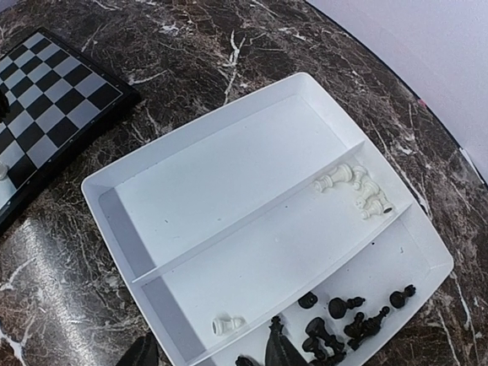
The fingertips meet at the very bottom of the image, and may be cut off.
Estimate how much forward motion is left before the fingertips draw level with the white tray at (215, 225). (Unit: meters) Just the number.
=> 0.17
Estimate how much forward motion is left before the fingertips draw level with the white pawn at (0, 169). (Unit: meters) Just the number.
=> 0.19
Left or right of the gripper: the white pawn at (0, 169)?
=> left
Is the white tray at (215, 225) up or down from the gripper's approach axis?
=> down
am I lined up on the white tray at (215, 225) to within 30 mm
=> No.
